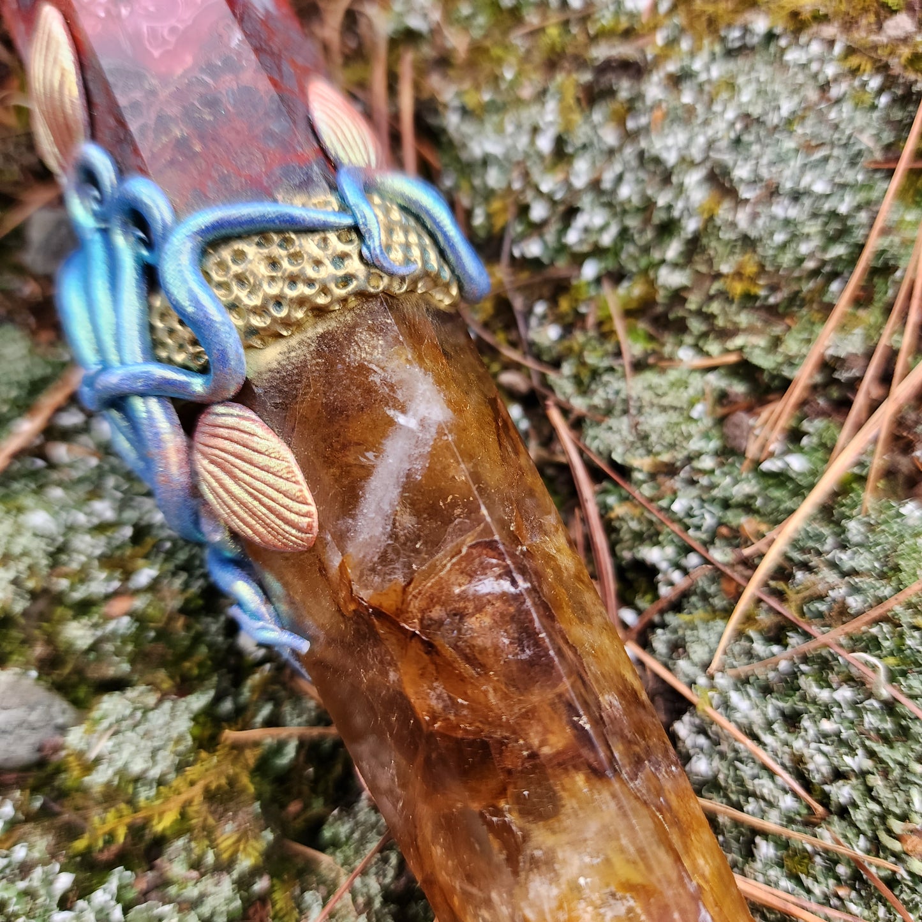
How far away does the pine needle @ [588, 513] sit from the point where this was shot? Report lengths in inches. Return JSON.
=> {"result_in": 4.8}
Determine whether the surface at [8, 594] is positioned at a distance of less than 2 inches from the camera. Return JSON.
=> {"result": false}
At what distance from the camera does the gold-toned leaf shape @ [252, 478] appear? Report lengths in inches. Return JSON.
=> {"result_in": 3.8}
distance camera the surface at [291, 97]
Report lengths in inches. Return JSON.
=> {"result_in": 3.9}
